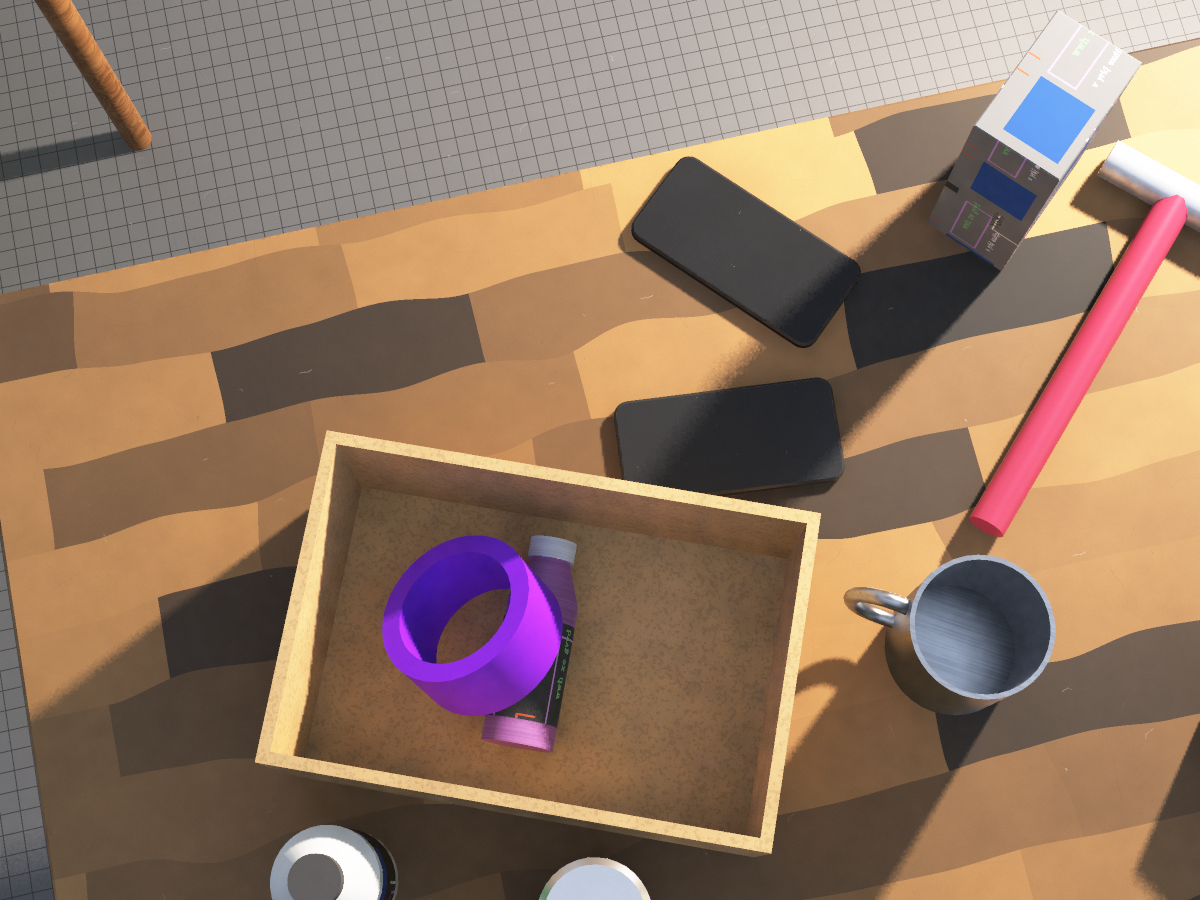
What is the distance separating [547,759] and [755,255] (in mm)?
367

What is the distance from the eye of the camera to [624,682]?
114.9cm

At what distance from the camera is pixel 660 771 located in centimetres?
113.5

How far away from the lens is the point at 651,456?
1179 mm

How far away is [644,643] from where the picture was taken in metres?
1.155

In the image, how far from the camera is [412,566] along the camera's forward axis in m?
1.105

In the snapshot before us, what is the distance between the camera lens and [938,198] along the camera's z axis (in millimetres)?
1184

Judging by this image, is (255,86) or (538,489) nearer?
(538,489)

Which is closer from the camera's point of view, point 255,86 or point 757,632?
point 757,632

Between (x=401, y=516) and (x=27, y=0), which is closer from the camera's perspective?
(x=401, y=516)

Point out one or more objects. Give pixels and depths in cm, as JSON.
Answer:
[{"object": "phone", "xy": [732, 438], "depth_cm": 118.2}, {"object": "mug", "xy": [963, 633], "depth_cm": 115.5}]

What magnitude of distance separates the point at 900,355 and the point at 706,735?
0.289 m

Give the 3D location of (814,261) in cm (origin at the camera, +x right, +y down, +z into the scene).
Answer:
(14.6, -12.8, 121.2)

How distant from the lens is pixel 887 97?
1.901 m

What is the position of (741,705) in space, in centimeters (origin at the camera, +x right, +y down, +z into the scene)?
(9.1, 16.5, 114.5)

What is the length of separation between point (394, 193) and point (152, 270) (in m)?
0.679

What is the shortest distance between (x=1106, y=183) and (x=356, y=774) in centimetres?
65.2

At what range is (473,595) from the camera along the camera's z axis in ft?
3.717
